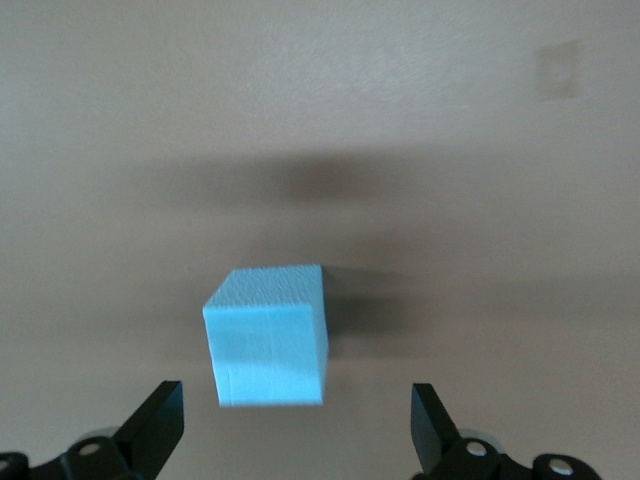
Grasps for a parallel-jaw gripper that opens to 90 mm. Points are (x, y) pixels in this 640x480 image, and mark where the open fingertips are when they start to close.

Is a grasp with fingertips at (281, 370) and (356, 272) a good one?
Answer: No

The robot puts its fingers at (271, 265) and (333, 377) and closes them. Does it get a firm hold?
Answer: Yes

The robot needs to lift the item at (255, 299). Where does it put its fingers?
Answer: [[202, 304], [339, 339]]

